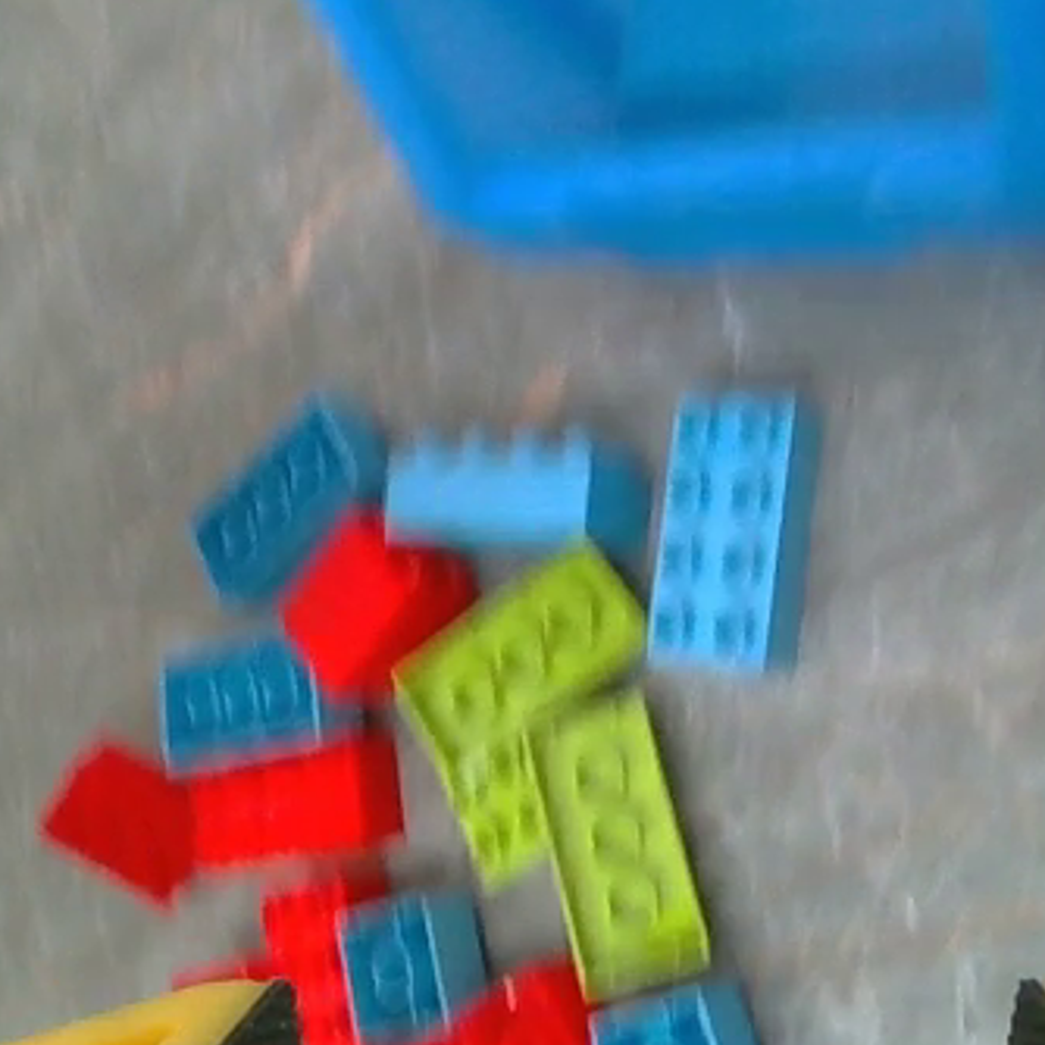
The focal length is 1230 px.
In standard pixel coordinates, does the lime-green lego brick at (639, 930) have a larger x-coordinate than the red lego brick at (373, 599)?
yes

Which arrow key, left or right, moves a cursor on this image from the lime-green lego brick at (639, 930) toward the red lego brick at (373, 599)?
left

If a waterline drawn on the image rose steadily from its bottom edge, which of the red lego brick at (373, 599) or the lime-green lego brick at (639, 930) would it reach first?
the lime-green lego brick

